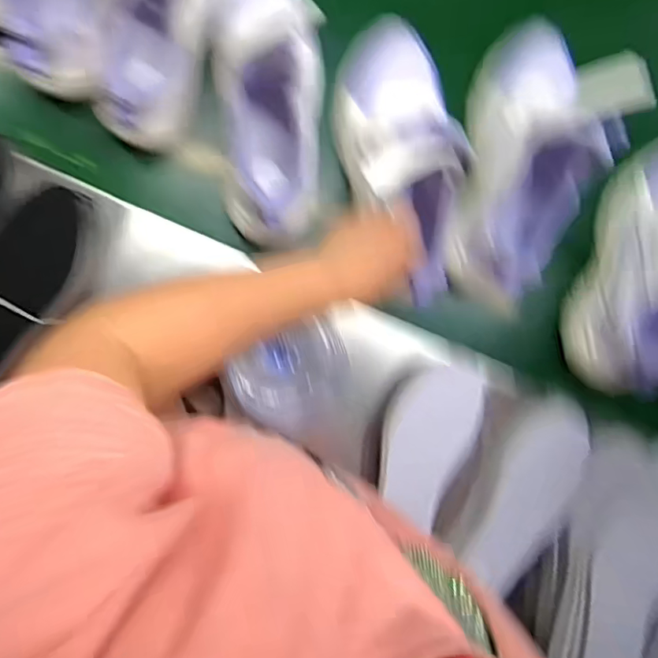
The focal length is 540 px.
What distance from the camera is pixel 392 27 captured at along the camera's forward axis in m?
0.510

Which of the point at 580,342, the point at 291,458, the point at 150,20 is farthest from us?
the point at 580,342

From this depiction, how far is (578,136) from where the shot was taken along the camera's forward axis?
0.487 metres

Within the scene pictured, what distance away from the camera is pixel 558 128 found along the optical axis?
1.631 ft

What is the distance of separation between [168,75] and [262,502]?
0.421m

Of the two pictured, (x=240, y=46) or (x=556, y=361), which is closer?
(x=240, y=46)

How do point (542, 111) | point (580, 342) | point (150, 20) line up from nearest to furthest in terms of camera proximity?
point (150, 20) < point (542, 111) < point (580, 342)

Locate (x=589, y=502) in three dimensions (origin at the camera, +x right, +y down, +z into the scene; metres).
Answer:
(0.252, 0.170, 0.561)

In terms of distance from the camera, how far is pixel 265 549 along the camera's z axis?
0.661 ft

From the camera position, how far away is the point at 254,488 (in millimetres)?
237

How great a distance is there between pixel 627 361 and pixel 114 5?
0.585m

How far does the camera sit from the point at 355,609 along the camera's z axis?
0.652ft

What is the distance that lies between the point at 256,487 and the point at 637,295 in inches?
18.84

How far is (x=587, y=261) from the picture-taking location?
615mm

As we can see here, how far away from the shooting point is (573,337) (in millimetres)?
609

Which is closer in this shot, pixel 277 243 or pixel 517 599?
pixel 277 243

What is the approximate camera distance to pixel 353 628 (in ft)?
0.624

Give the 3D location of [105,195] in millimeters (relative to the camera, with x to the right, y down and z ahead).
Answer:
(-218, -130, 495)

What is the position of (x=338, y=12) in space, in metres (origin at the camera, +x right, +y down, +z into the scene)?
(0.013, -0.537, 0.896)

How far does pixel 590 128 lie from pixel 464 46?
1.386ft

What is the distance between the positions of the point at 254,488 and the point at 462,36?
2.594 feet

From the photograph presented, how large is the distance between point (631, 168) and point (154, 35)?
517mm

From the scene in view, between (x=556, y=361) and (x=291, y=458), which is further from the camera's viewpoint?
(x=556, y=361)
